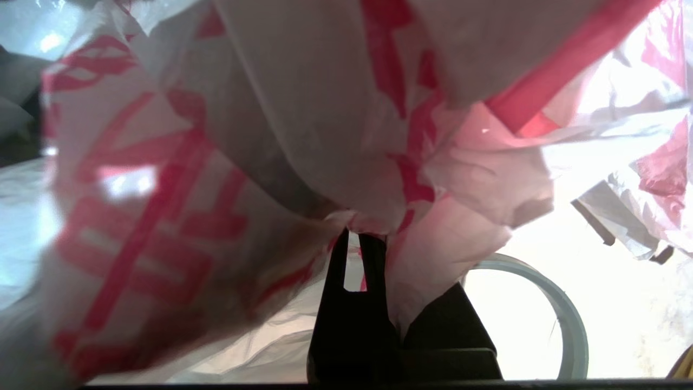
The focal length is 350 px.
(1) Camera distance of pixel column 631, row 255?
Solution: 0.372 m
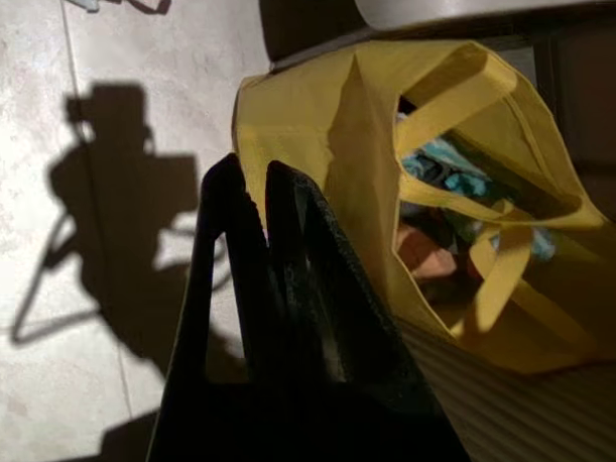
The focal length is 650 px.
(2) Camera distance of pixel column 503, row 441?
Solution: 0.452 m
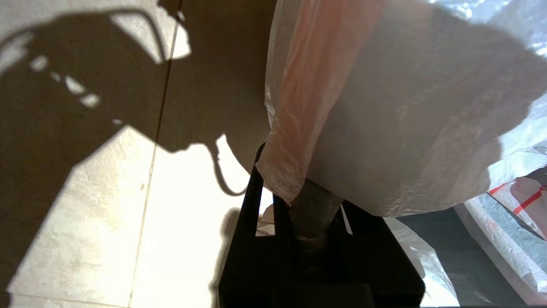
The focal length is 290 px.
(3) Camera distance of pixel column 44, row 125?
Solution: 0.316 m
